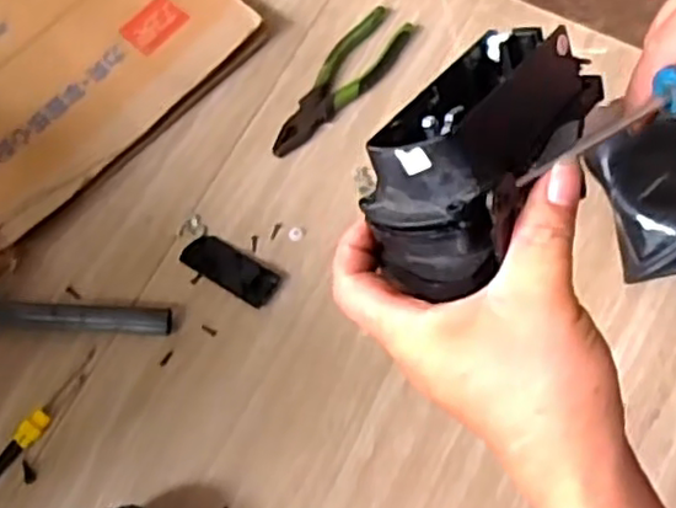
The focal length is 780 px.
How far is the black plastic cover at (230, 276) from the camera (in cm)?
74.9
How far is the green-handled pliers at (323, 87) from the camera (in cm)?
80.9
